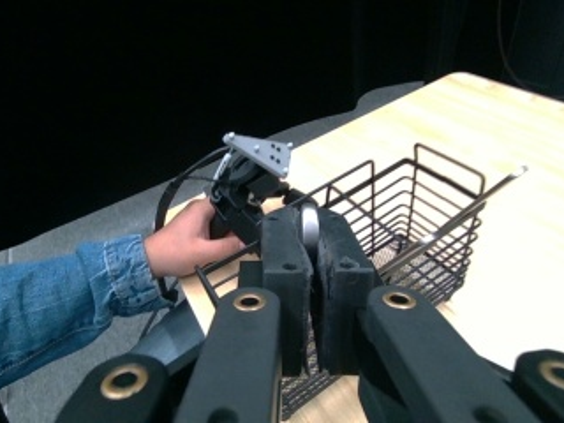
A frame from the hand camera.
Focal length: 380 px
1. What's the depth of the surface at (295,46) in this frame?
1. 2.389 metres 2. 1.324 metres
2. 1.324 metres
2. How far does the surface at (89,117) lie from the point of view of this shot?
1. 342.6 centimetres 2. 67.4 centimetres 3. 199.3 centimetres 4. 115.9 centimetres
4. 115.9 centimetres
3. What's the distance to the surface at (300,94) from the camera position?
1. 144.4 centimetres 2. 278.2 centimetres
1. 144.4 centimetres
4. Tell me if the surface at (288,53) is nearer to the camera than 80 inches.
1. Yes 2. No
1. Yes
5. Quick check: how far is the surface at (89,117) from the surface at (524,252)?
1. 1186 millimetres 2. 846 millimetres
1. 1186 millimetres
